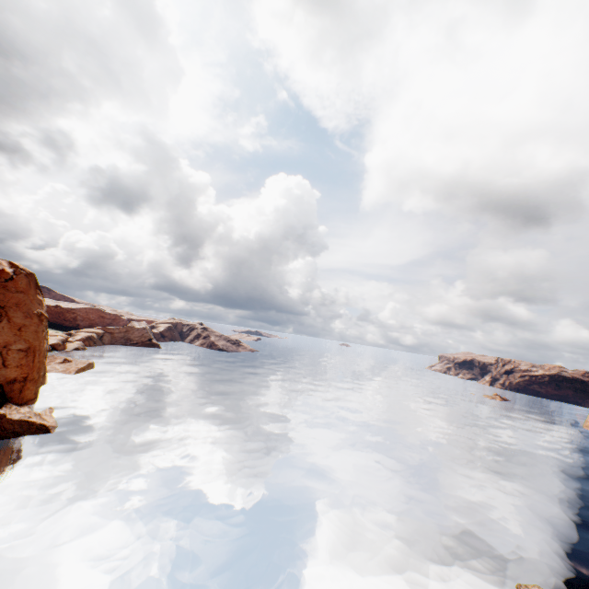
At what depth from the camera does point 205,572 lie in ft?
61.5

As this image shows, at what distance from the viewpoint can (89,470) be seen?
2780 cm

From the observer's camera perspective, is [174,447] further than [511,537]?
Yes

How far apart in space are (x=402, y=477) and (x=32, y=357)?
2043 inches

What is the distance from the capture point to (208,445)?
120 feet

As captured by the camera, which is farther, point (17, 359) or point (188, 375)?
point (188, 375)

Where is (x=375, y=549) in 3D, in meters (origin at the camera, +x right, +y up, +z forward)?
(6.28, -19.92, 22.97)

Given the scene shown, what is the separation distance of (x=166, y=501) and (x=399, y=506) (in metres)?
22.2

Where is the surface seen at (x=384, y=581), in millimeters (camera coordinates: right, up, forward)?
(6137, -19606, 20141)

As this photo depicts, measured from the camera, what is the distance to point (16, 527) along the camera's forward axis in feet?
65.9

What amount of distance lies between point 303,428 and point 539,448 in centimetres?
4638

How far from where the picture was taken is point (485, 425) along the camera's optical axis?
67.4 meters

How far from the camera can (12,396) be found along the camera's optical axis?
128 feet

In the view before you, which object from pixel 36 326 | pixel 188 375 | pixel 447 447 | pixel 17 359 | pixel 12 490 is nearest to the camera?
pixel 12 490

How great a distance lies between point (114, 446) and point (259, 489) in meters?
17.3

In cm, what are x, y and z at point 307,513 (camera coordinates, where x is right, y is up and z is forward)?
(119, -1951, 2617)

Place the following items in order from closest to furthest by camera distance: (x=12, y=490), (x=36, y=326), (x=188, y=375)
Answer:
(x=12, y=490) → (x=36, y=326) → (x=188, y=375)

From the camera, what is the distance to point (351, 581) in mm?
19734

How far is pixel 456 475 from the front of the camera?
3866 centimetres

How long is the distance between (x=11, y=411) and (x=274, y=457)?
30276mm

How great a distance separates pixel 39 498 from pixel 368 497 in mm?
29017

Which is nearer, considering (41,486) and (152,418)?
(41,486)

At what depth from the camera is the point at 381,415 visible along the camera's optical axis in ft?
207
